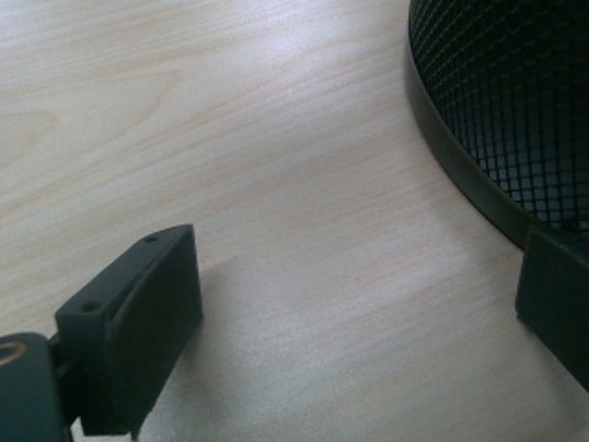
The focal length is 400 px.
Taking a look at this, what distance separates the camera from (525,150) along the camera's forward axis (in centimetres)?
8.3

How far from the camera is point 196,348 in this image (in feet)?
0.362

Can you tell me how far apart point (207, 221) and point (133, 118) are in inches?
2.05

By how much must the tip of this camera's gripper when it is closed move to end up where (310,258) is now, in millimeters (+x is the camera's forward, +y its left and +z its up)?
(6, 12, -4)

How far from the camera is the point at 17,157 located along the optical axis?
5.58 inches

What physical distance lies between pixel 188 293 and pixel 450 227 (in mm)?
79

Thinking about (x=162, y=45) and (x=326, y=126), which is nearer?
(x=326, y=126)

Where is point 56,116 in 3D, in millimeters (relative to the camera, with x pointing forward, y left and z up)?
(149, 86, 38)

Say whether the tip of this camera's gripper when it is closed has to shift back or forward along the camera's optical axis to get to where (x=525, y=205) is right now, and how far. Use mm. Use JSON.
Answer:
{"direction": "back", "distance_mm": 24}

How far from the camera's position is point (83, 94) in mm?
153

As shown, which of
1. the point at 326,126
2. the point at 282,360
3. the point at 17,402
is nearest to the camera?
the point at 17,402

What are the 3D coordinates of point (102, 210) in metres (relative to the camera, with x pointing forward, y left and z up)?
(0.130, 0.060, 0.003)

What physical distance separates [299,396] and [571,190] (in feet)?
0.263

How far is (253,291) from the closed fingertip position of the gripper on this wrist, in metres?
0.031

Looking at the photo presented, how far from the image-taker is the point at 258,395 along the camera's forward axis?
10.4 cm

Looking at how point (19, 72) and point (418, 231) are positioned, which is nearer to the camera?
point (418, 231)

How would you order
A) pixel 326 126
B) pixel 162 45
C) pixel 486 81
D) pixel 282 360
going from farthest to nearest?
pixel 162 45, pixel 326 126, pixel 282 360, pixel 486 81

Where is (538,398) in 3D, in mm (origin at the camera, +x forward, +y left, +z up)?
(100, -64, -47)

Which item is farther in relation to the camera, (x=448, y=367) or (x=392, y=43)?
(x=392, y=43)

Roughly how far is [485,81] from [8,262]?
0.461 ft

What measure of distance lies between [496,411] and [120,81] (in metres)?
0.165

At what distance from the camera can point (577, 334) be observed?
0.072 meters

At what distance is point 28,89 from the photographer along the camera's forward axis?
15.6 cm

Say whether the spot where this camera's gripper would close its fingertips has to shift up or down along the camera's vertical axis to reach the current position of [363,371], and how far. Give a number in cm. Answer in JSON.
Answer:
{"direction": "down", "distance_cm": 3.2}

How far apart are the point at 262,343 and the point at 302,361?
1.2cm

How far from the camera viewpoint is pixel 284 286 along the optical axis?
4.55 inches

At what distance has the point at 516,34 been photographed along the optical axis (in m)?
0.076
